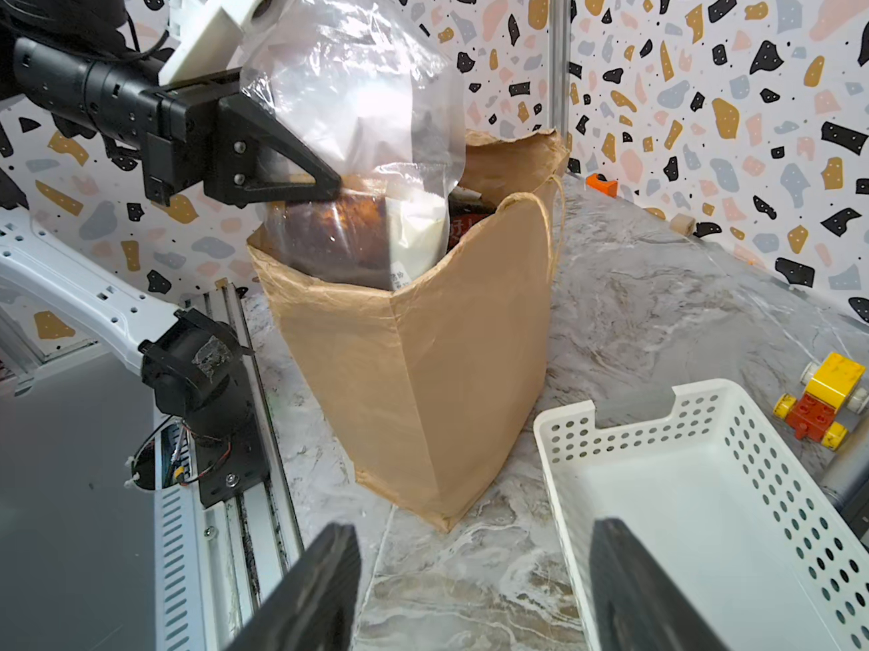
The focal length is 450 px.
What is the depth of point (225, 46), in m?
0.264
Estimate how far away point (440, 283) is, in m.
0.300
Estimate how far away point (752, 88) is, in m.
0.635
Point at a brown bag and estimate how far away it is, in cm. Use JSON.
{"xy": [425, 361], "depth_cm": 32.4}
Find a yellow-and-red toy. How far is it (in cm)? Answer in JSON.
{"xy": [829, 380], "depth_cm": 45.5}
